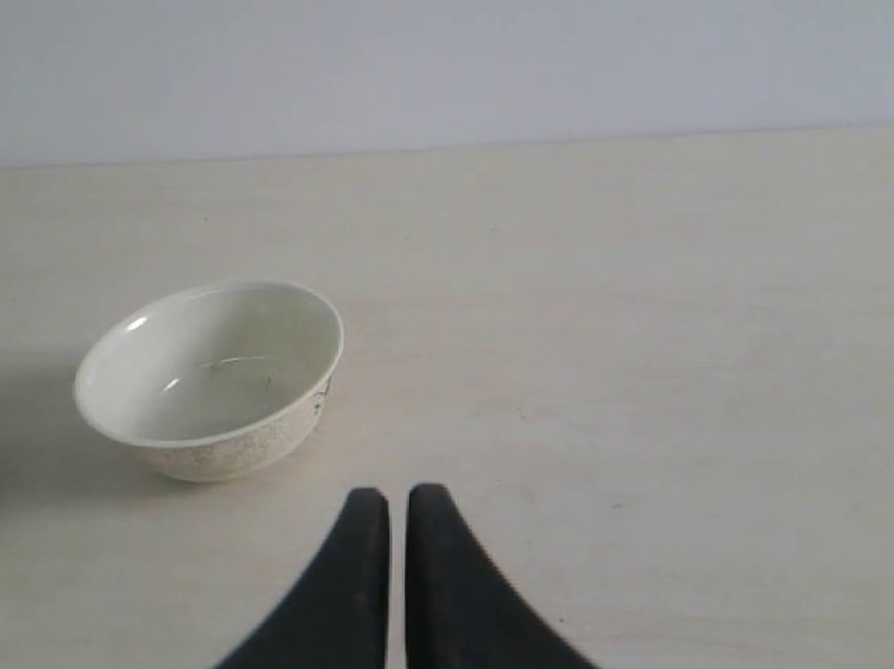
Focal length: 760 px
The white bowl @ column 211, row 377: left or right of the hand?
Left.
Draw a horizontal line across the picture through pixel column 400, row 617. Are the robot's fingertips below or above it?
Above.
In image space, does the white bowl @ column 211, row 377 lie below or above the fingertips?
Above.
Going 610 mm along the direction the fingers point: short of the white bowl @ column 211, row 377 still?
No.
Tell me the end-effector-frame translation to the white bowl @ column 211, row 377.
Left by 99 mm; down by 92 mm; forward by 281 mm.
